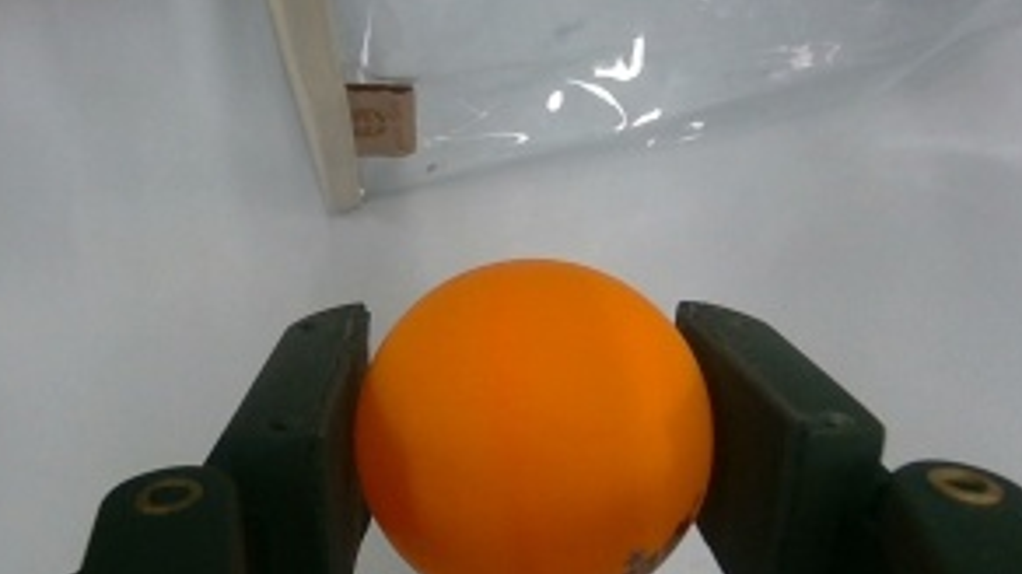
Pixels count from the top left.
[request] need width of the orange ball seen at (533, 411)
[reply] 0.042 m
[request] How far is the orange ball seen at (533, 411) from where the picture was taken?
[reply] 0.081 m
